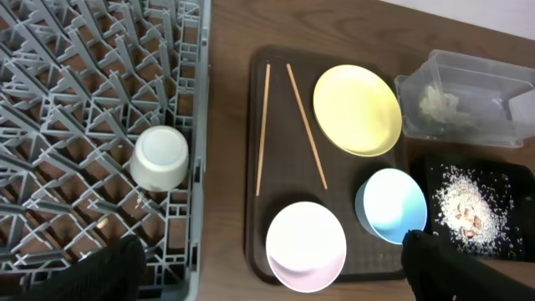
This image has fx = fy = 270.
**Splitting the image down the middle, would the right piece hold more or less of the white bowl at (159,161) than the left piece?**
less

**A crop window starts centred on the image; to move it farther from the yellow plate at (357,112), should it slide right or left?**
left

